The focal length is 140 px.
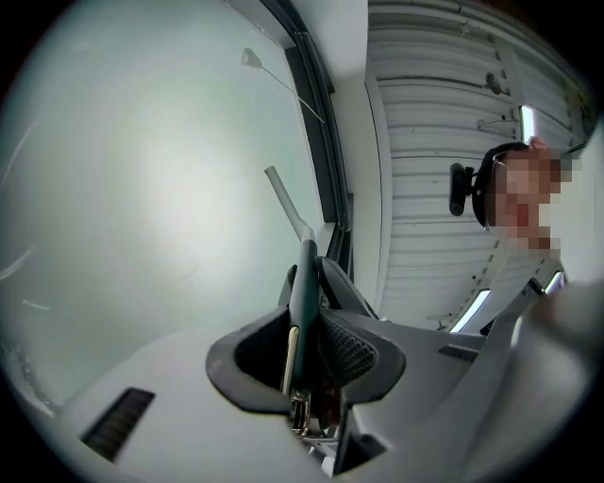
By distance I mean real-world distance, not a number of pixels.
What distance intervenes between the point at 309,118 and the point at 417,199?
4.760ft

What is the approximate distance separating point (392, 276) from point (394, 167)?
4.761 feet

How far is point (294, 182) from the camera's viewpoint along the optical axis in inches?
15.80

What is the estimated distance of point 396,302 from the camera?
2.00 metres

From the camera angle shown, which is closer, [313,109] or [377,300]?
[313,109]

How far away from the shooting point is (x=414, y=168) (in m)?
1.11

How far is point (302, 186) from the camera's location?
447mm

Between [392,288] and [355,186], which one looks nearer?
[355,186]

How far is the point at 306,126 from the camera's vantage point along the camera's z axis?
450mm

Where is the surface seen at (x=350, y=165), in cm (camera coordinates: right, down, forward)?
(41.5, -63.4, 111.0)

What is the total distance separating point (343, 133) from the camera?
986 mm

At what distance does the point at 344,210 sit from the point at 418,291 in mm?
2227

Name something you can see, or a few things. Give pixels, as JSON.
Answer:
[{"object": "handle", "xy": [305, 282]}]

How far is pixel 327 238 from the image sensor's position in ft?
1.71

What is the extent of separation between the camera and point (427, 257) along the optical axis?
149.2 cm

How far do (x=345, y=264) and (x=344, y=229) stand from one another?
19.6 cm

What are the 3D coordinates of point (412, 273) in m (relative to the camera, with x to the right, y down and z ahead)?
(1.538, 0.473, 1.665)

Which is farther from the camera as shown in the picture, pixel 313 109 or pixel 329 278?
pixel 313 109
